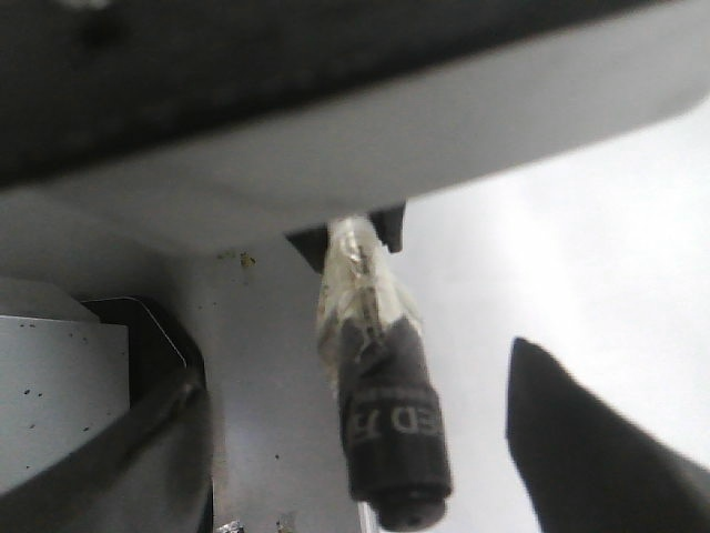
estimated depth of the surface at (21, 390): 62.5 cm
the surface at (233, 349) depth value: 108.8 cm
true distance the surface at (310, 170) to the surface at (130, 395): 87.9 cm
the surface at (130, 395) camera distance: 85.9 cm
